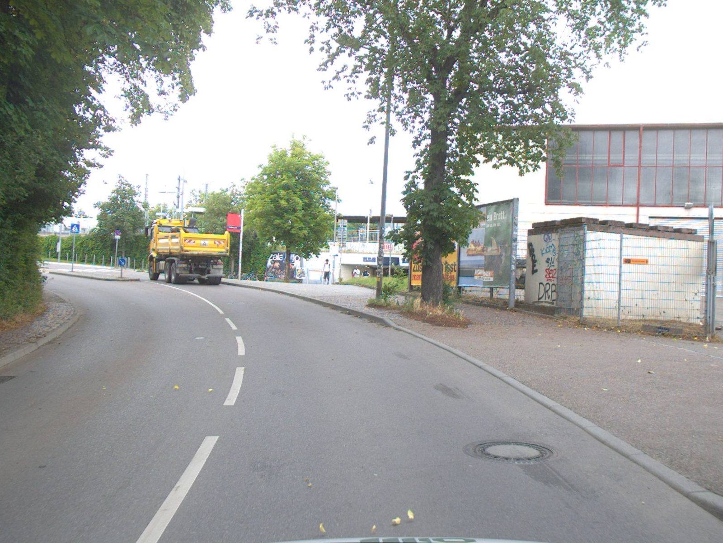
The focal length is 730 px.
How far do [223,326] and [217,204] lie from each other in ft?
178

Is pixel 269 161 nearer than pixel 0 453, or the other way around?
pixel 0 453

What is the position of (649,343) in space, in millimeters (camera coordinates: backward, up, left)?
(-14757, -1401, -5884)

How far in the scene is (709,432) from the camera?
6594mm

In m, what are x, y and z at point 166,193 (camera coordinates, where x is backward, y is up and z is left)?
(-50.47, 5.10, 13.37)

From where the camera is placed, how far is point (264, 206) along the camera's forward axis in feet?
175

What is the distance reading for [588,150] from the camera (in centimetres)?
4031

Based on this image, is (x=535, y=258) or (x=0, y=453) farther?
(x=535, y=258)

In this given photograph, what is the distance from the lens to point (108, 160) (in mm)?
21702

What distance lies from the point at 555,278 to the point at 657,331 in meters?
4.34

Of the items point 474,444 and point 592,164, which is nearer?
point 474,444

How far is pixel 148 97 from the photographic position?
2705 centimetres

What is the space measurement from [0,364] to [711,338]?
49.9 feet

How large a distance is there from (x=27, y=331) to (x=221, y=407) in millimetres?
9003

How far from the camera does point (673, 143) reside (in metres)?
39.1

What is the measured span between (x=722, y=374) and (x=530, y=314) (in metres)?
10.6

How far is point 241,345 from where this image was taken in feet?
46.4

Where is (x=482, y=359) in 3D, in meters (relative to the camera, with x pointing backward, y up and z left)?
(-11.56, -1.34, -1.92)

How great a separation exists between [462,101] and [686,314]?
9001mm

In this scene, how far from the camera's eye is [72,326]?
701 inches

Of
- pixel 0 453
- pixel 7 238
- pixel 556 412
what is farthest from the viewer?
pixel 7 238

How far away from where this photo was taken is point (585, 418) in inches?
287

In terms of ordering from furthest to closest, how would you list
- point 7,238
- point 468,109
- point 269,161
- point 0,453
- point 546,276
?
point 269,161
point 546,276
point 468,109
point 7,238
point 0,453
